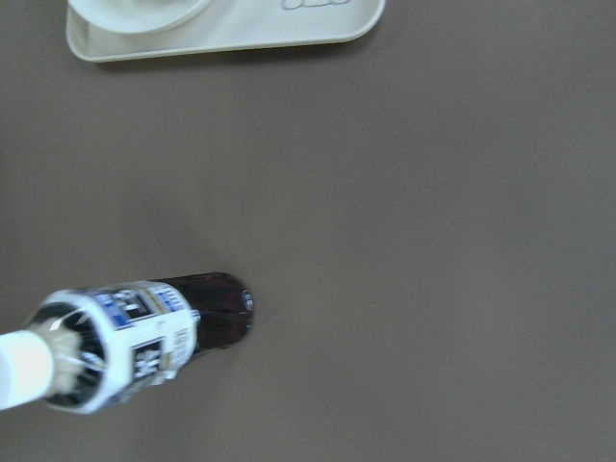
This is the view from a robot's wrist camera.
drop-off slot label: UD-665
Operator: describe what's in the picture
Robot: A dark bottle with a white cap and a blue and white label is at the lower left of a plain grey-brown surface, with part of a white tray holding a round white item at the top.
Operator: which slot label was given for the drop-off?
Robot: UD-665
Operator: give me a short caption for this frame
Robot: Bottle and white tray from above
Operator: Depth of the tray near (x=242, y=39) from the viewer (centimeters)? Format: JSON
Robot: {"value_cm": 38.7}
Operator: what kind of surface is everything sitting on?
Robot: A plain grey-brown surface
